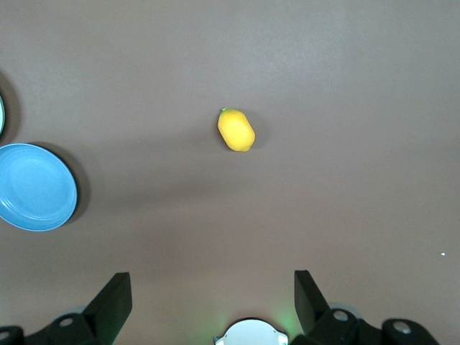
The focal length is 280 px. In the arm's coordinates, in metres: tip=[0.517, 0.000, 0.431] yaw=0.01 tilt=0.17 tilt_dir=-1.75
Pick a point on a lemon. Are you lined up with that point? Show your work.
Lemon: pixel (235, 129)
Going straight down, the gripper lands at: (230, 148)
Error right in the picture ≈ 0.009 m
Error up in the picture ≈ 0.041 m
Picture right, in the arm's axes = (cos(yaw), sin(yaw)) = (cos(0.01), sin(0.01)) = (1.000, 0.010)
Picture up, in the arm's axes = (-sin(yaw), cos(yaw)) = (-0.010, 1.000)
Move = error right × picture right + error up × picture up = 0.009 × (1.000, 0.010) + 0.041 × (-0.010, 1.000) = (0.009, 0.041) m
Target = tip + move = (0.517, 0.000) + (0.009, 0.041) = (0.526, 0.041) m
Distance to move = √(0.009² + 0.041²) = 0.042 m
Lined up (within 0.02 m)? 0.042 ≥ 0.02, so no
